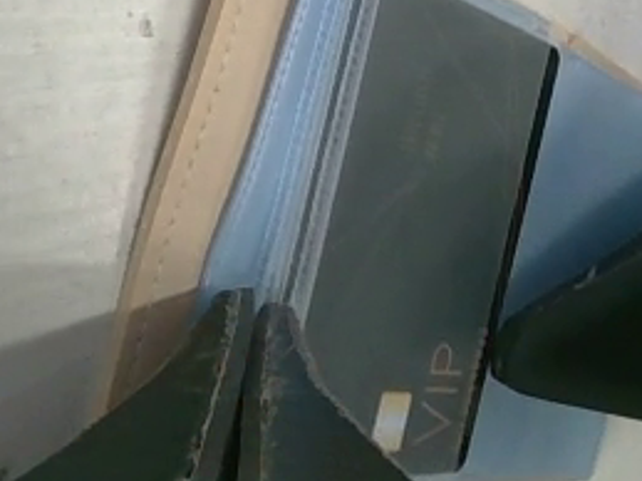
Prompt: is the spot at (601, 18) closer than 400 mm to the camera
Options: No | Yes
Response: Yes

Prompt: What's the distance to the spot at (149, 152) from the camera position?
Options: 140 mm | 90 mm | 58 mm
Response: 140 mm

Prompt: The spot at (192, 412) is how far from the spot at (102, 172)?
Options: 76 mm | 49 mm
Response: 49 mm

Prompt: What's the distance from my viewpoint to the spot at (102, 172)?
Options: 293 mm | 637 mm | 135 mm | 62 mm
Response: 135 mm

